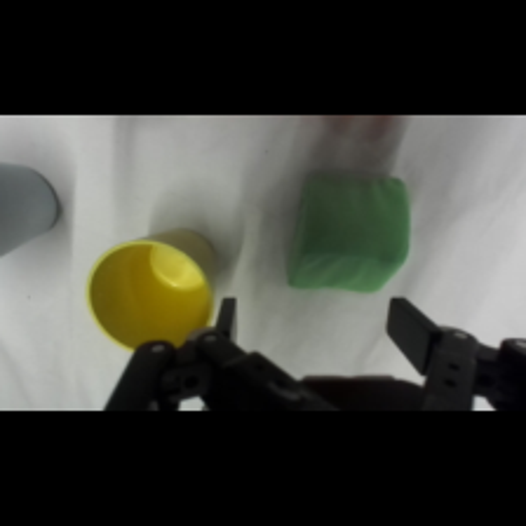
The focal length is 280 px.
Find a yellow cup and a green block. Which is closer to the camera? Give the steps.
Yellow cup: at (146, 292), depth ≈ 23.5 cm
Green block: at (348, 231), depth ≈ 20.1 cm
Compare the depths: 20.1 < 23.5
Closer to the camera: green block
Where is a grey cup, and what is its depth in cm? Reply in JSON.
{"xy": [24, 205], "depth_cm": 20.1}
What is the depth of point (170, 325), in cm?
22.1
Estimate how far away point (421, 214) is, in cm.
23.8
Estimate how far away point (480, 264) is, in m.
0.252
